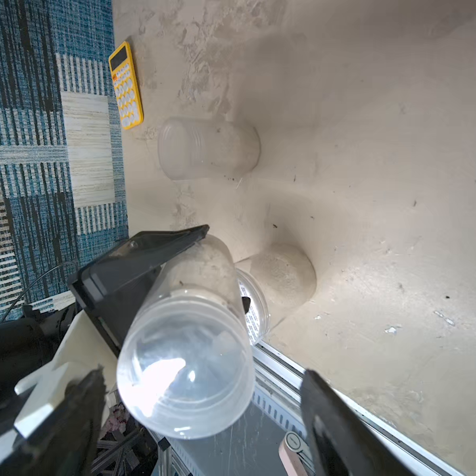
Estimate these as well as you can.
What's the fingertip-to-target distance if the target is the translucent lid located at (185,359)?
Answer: 1.4 cm.
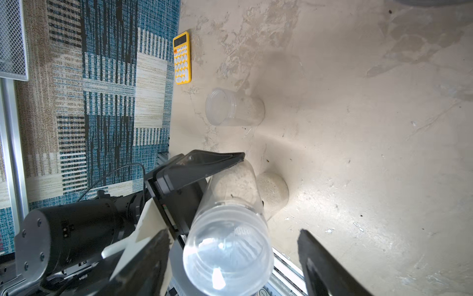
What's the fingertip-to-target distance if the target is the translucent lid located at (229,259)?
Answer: 1.4 cm.
